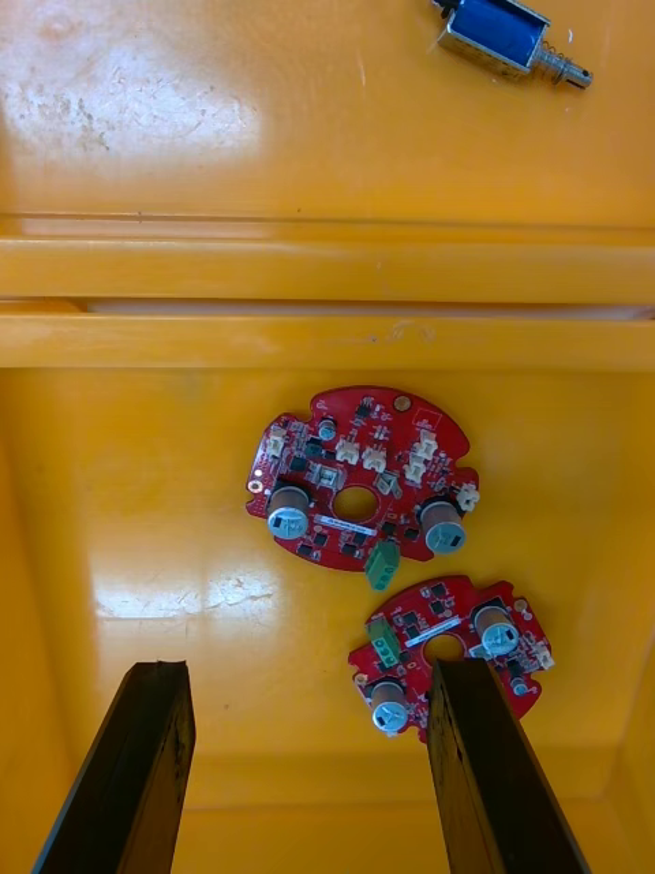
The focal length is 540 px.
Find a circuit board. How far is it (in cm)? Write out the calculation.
Pixel: (403, 451)
Edges: (249, 478), (476, 478)
Span in pixels = 476 - 249 = 227 px
Actual span ≈ 9.3 cm
Distance = focal length * actual span / span in pixels = 540 * 9.3 / 227 = 22.1 cm
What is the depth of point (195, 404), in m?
0.215
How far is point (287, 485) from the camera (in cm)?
21.9
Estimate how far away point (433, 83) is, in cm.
18.0
